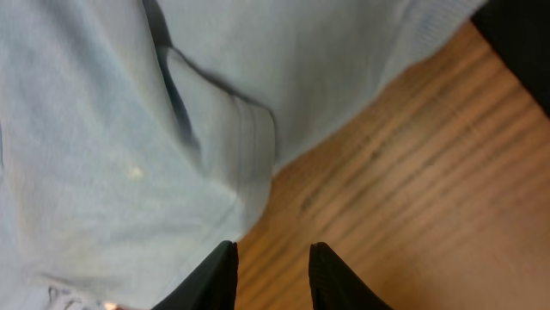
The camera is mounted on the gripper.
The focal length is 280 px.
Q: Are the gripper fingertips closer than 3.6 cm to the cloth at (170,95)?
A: no
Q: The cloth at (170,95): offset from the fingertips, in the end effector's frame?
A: left: 4.8 cm, then up: 4.2 cm, then forward: 5.8 cm
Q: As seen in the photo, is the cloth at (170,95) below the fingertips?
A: no
